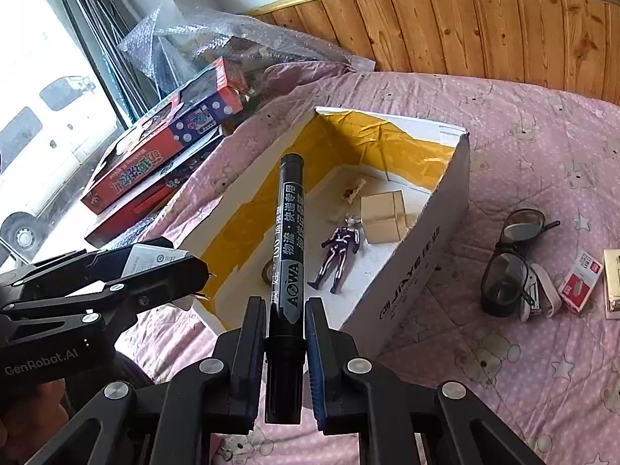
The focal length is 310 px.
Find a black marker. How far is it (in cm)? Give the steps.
Pixel: (286, 257)
Edge pixels: (271, 288), (303, 289)
Apparent size = sqrt((303 - 271)**2 + (289 - 288)**2) = 32 px
Real size ~ 1.3 cm
Distance from the camera = focal length * real size / apparent size = 310 * 1.3 / 32 = 12.6 cm
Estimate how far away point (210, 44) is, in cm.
76.1
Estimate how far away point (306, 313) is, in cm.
11.3
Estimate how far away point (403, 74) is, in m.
0.619
